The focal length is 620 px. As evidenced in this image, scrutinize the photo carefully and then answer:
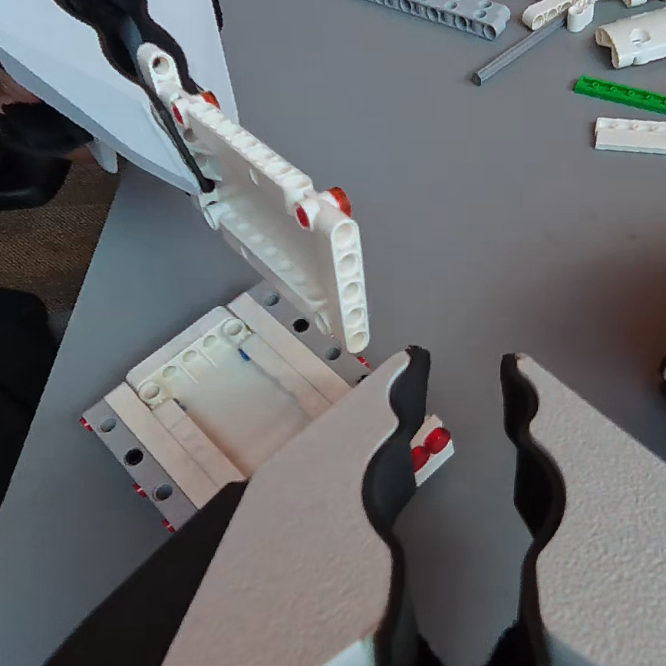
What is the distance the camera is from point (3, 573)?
0.673ft

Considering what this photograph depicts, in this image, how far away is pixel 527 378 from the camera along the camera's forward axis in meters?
0.116

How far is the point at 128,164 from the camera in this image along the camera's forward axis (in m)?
0.308

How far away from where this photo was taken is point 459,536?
6.76 inches

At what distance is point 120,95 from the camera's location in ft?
0.666

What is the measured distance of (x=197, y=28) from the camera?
0.722ft

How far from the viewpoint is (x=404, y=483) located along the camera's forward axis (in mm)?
102

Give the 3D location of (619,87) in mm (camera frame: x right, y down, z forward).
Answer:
(126, -104, 262)

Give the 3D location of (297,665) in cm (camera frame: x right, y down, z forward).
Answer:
(-0.3, 3.7, 6.6)

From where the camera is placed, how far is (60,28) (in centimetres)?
21.1

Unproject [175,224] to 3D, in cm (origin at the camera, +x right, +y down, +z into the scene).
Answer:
(-5.7, -4.0, 27.9)

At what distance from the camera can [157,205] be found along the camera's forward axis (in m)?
0.288
